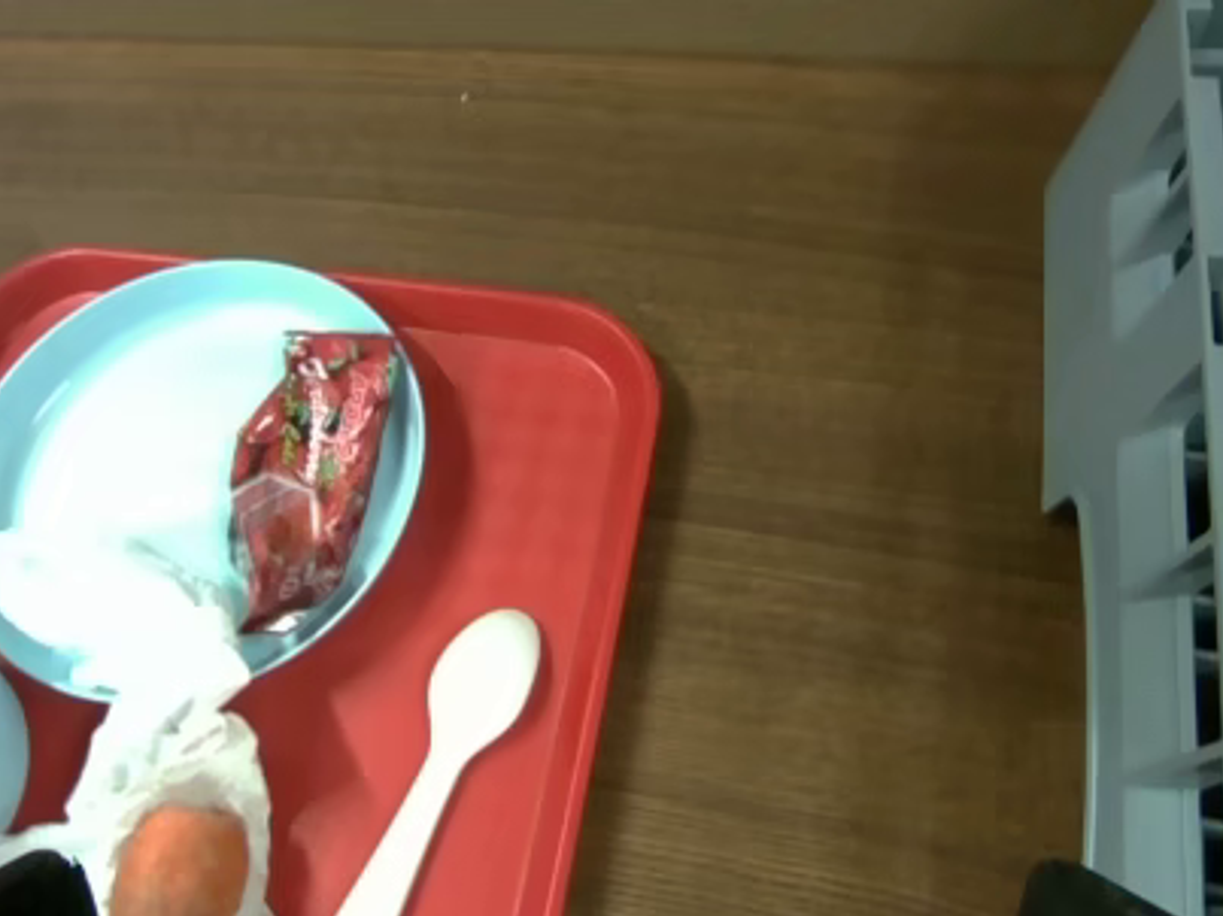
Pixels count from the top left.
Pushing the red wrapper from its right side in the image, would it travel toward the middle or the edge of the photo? the edge
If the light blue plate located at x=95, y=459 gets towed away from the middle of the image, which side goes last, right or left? right
